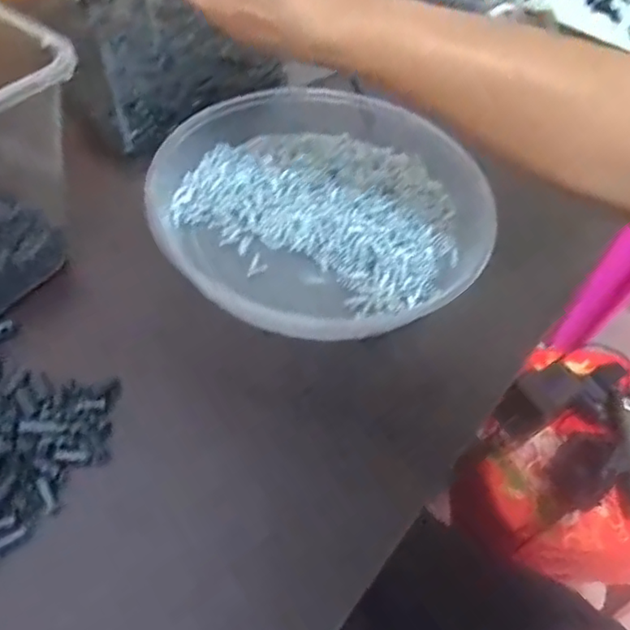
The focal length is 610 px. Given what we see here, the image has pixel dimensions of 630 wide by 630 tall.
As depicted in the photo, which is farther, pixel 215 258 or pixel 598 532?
pixel 598 532

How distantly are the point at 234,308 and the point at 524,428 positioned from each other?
474 millimetres

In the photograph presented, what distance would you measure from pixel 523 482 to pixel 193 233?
0.470 m

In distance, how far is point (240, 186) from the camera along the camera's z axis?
46.3 cm

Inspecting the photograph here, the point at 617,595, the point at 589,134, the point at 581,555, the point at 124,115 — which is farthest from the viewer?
the point at 617,595

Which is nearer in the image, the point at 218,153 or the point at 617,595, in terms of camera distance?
the point at 218,153

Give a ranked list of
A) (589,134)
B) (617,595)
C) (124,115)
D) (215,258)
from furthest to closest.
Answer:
1. (617,595)
2. (124,115)
3. (215,258)
4. (589,134)

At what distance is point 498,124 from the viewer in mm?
293

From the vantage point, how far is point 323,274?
420 mm

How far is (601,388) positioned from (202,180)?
54.0cm

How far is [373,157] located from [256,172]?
0.095m

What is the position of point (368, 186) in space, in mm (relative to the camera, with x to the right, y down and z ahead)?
(42, -99, 472)

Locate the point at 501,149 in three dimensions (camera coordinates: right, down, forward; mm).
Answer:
(91, -81, 300)

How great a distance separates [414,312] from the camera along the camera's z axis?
1.277 feet

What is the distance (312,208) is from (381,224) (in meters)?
0.052

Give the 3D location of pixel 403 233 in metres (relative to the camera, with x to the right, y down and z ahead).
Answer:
(0.064, -0.059, 0.443)

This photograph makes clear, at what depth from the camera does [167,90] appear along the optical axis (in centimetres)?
47.0

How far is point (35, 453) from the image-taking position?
31.2 centimetres

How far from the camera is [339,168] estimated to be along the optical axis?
48.5 cm

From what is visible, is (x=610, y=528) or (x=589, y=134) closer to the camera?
(x=589, y=134)

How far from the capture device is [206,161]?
1.541 feet

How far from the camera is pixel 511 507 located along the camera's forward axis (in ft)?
2.189

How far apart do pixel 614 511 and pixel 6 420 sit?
2.039ft
